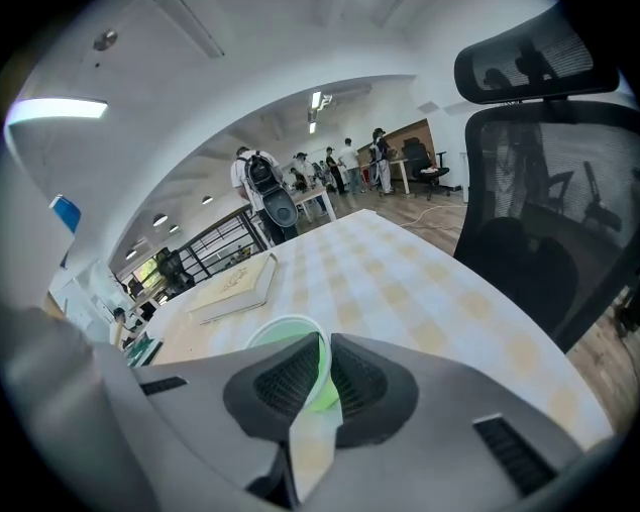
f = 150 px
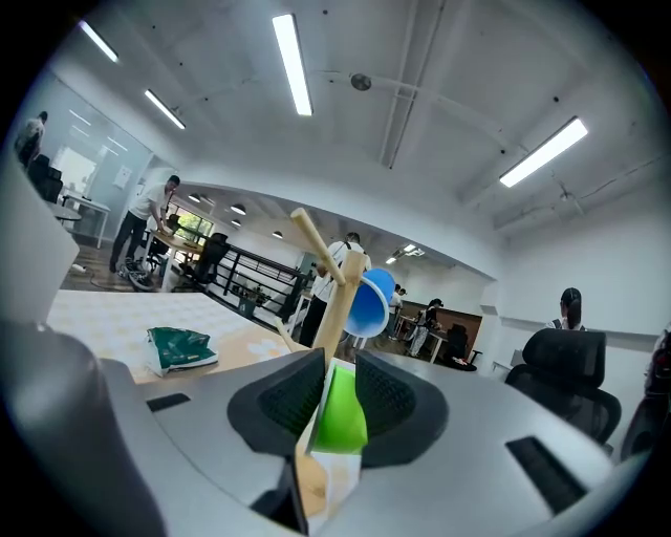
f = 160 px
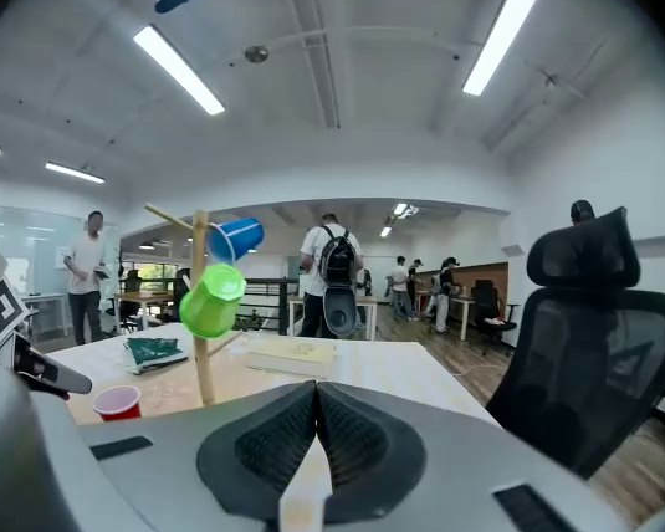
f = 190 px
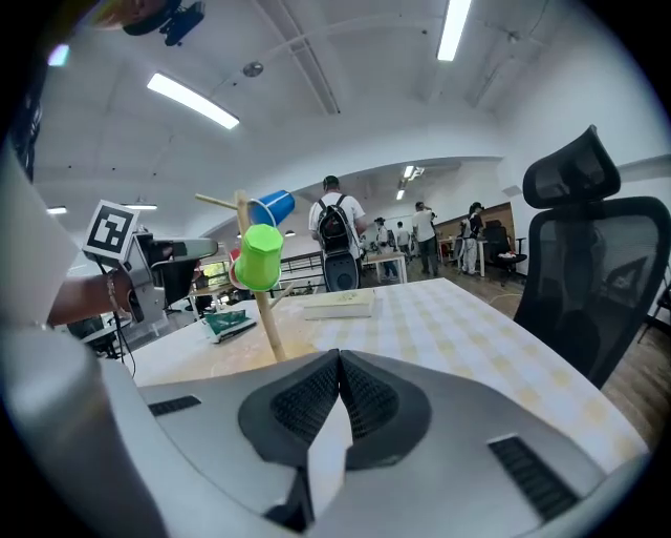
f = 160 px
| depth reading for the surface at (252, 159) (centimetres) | 269.5 |
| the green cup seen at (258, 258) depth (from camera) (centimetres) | 18.3 |
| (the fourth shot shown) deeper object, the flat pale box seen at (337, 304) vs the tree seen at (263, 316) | flat pale box |
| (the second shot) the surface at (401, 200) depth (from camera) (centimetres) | 266.3 |
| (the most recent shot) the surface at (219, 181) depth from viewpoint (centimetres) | 293.3 |
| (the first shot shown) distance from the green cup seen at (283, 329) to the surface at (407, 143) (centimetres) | 358.6 |
